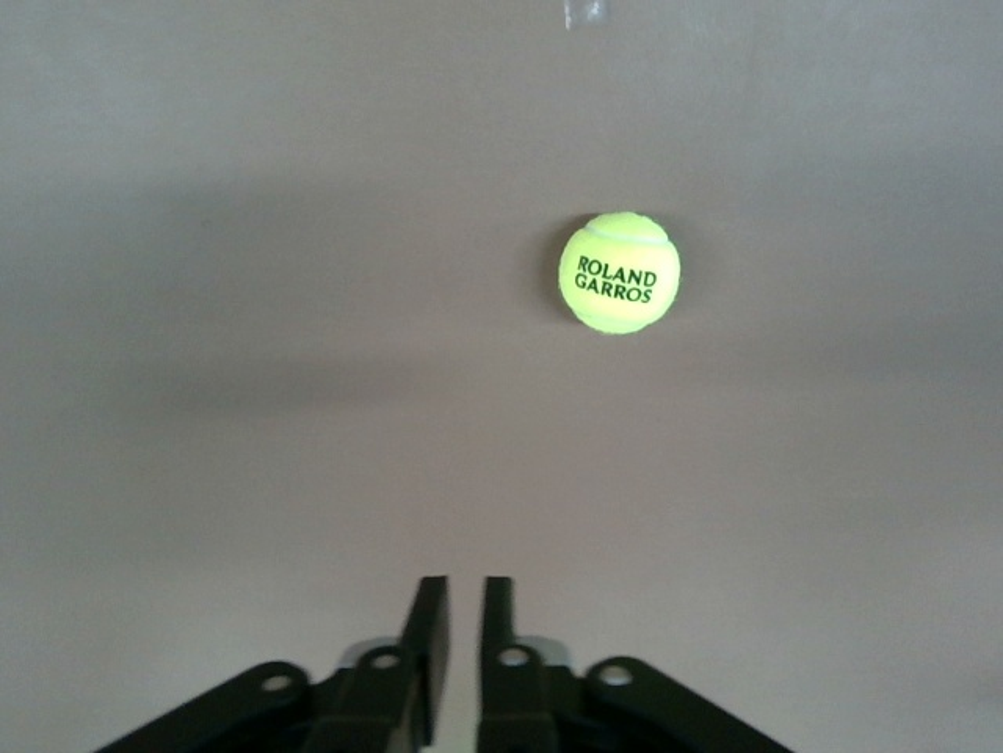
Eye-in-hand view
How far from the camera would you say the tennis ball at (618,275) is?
31.8 cm
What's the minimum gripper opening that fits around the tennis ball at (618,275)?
6.3 cm
